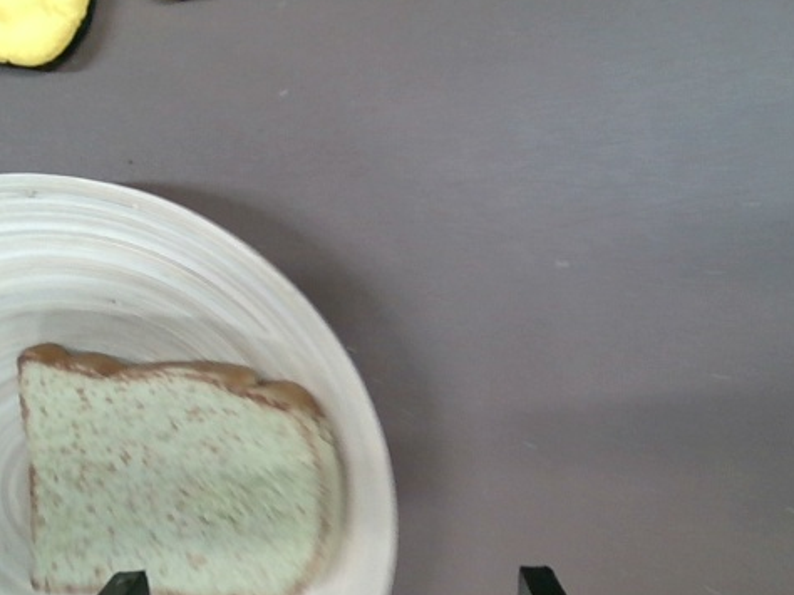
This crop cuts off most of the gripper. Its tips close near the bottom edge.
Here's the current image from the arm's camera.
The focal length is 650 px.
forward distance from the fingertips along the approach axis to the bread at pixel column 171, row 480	11.7 cm
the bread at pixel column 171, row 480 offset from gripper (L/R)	Left 7.7 cm
